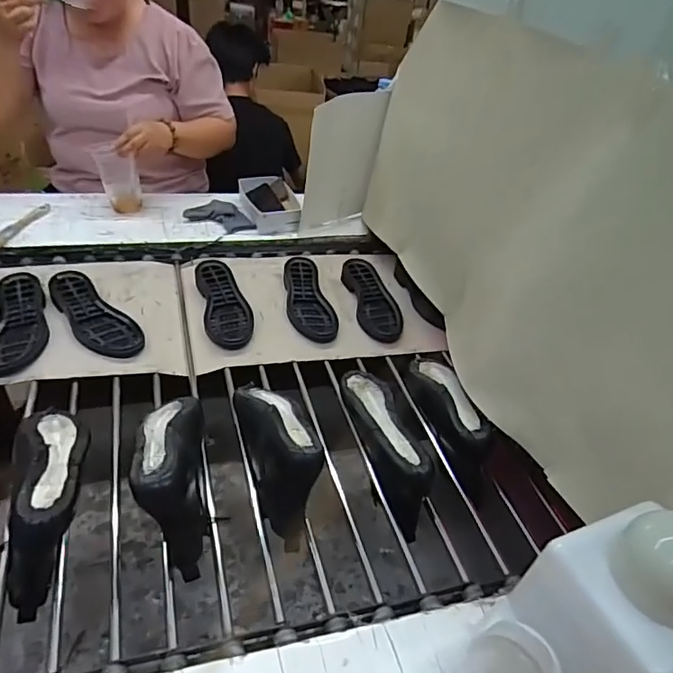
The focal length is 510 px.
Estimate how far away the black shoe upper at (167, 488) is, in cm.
65.9
